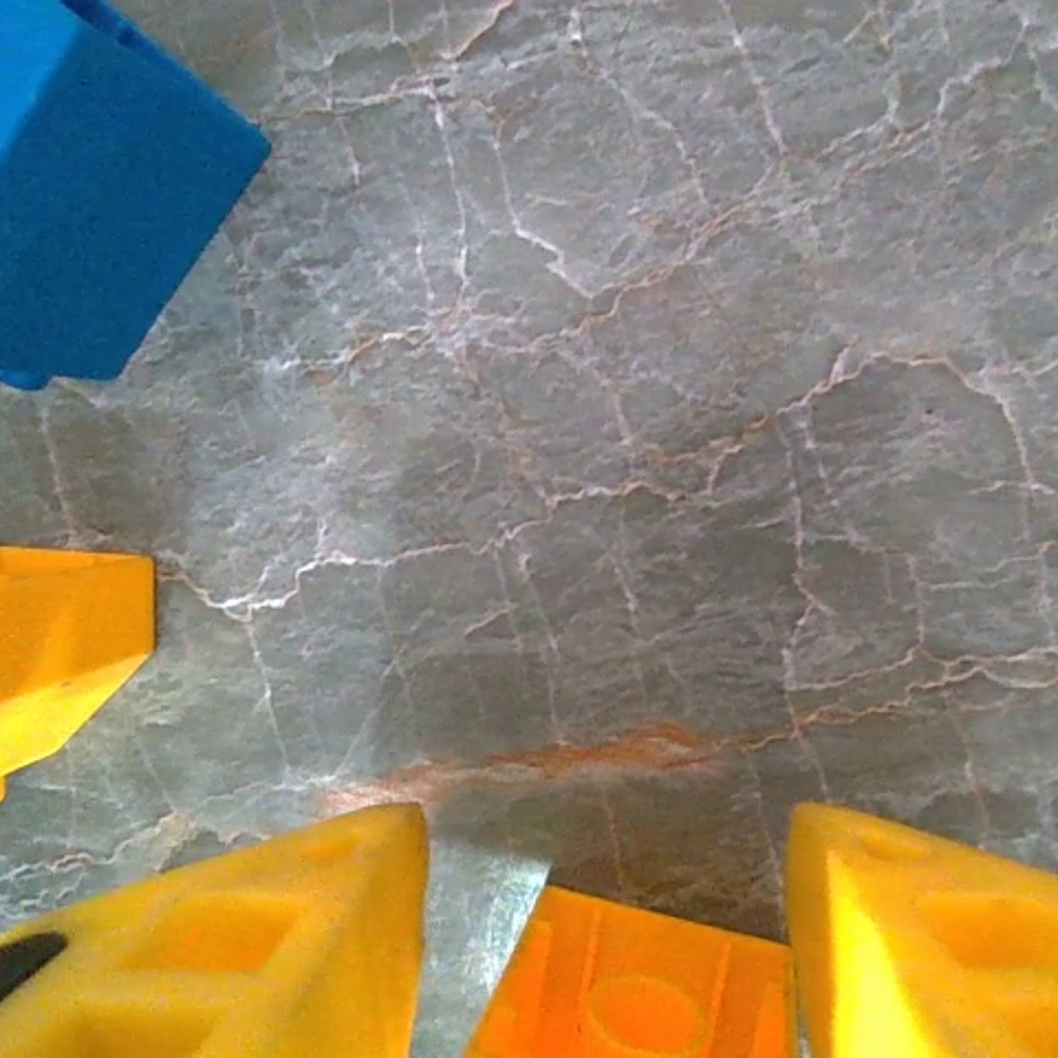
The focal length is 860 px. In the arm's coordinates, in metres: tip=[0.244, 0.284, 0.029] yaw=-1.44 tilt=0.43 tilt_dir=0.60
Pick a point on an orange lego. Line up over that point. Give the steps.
Orange lego: at (653, 999)
Spot straight below the gripper: (631, 799)
Offset right in the picture ≈ 0.005 m
Offset up in the picture ≈ -0.013 m
Picture right, in the arm's axes = (cos(yaw), sin(yaw)) = (cos(-1.44), sin(-1.44)) = (0.130, -0.991)
Picture up, in the arm's axes = (-sin(yaw), cos(yaw)) = (0.991, 0.130)
Move = offset right × picture right + offset up × picture up = 0.005 × (0.130, -0.991) + (-0.013) × (0.991, 0.130) = (-0.012, -0.007) m
New position = tip + move = (0.244, 0.284) + (-0.012, -0.007) = (0.232, 0.277) m
Distance to move = √((-0.012)² + (-0.007)²) = 0.014 m
Lined up before moving (within 0.02 m)? 0.014 < 0.02, so yes
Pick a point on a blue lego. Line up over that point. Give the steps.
Blue lego: at (34, 186)
Spot straight below the gripper: (631, 799)
Offset right in the picture ≈ -0.055 m
Offset up in the picture ≈ 0.069 m
Picture right, in the arm's axes = (cos(yaw), sin(yaw)) = (cos(-1.44), sin(-1.44)) = (0.130, -0.991)
Picture up, in the arm's axes = (-sin(yaw), cos(yaw)) = (0.991, 0.130)
Move = offset right × picture right + offset up × picture up = -0.055 × (0.130, -0.991) + 0.069 × (0.991, 0.130) = (0.061, 0.063) m
New position = tip + move = (0.244, 0.284) + (0.061, 0.063) = (0.305, 0.347) m
Distance to move = √(0.061² + 0.063²) = 0.088 m
Lined up before moving (within 0.02 m)? 0.088 ≥ 0.02, so no
